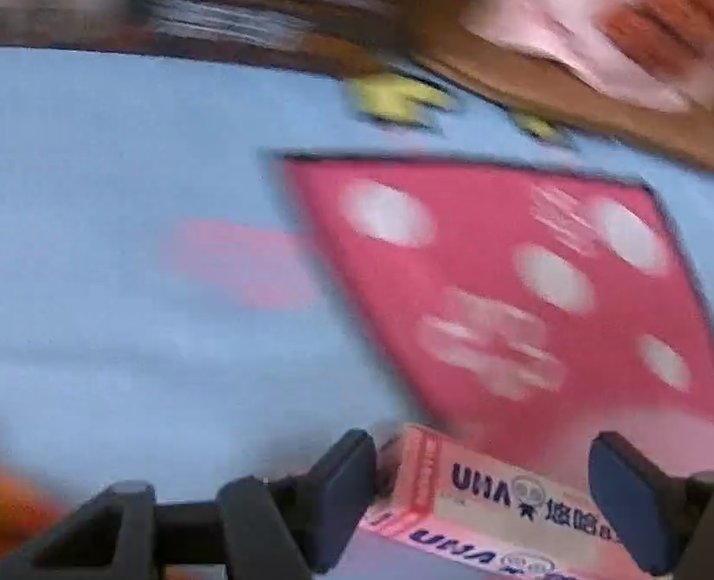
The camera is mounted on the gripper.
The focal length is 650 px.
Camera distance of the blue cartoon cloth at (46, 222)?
0.165 meters

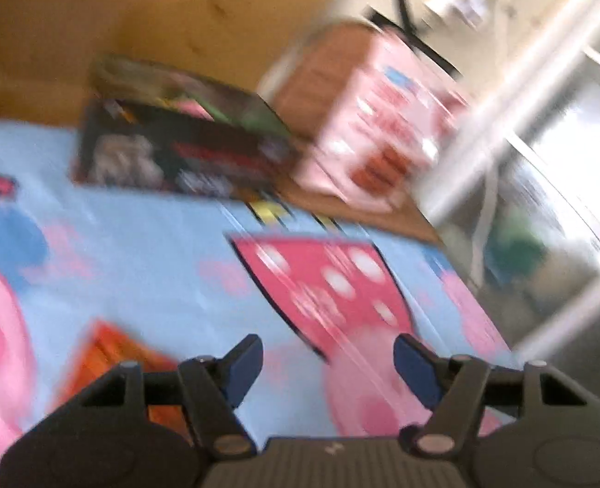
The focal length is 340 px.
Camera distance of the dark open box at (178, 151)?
0.271 meters

